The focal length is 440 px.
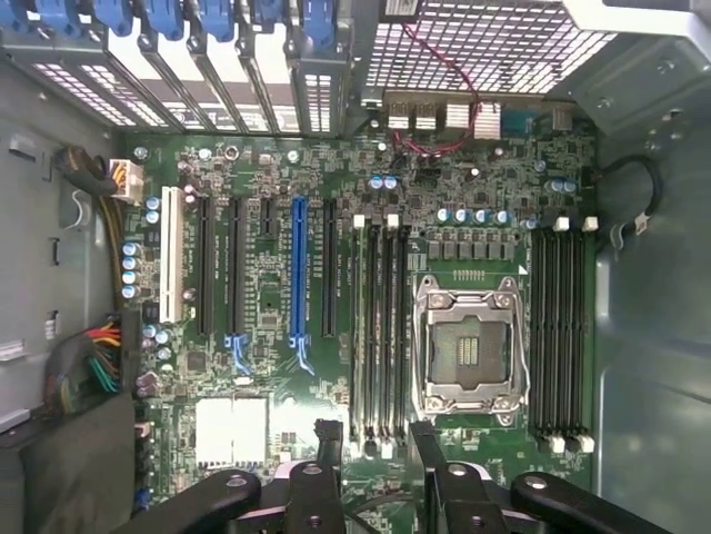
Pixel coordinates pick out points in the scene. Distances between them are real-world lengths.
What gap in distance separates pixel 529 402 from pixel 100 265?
0.979 ft

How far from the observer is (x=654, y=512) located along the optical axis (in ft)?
0.83

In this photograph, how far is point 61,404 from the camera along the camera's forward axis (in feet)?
0.71

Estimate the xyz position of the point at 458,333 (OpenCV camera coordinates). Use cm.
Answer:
(7.1, 4.2, 29.9)

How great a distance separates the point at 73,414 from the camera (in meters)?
0.21

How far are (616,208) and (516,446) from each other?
0.578ft

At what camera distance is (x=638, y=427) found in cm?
26.7

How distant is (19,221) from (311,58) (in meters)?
0.16

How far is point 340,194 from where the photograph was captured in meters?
0.30

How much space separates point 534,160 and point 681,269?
11.6 centimetres

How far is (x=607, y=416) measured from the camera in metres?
0.29

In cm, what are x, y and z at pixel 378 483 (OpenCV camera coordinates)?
(1.6, 14.4, 29.7)

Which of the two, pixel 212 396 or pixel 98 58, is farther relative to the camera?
pixel 212 396

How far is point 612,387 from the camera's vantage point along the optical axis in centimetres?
29.1

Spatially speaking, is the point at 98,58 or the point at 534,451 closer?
the point at 98,58

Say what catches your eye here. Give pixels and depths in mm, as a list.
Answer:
- motherboard (278, 378): 294 mm

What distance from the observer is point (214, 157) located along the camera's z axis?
293 millimetres
